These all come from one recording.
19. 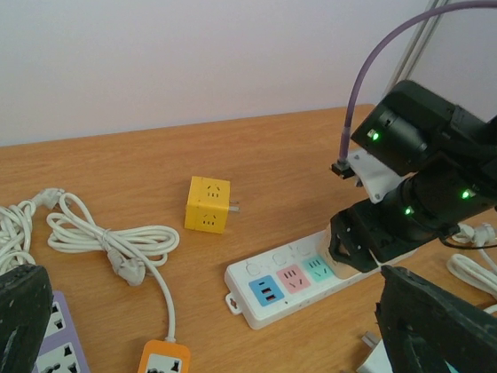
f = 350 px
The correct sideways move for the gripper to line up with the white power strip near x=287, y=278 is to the right.
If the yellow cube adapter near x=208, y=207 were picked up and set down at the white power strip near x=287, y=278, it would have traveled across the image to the right.
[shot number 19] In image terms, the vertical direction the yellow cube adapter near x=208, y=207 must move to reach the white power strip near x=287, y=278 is down.
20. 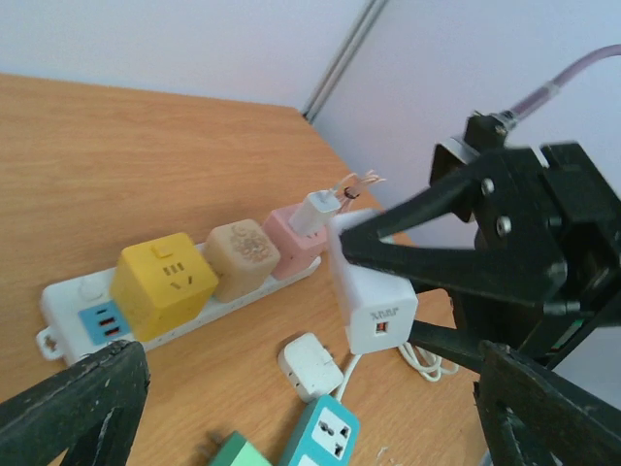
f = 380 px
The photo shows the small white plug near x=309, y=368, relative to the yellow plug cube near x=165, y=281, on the right.
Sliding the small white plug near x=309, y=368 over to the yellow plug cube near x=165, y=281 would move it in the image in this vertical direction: up.
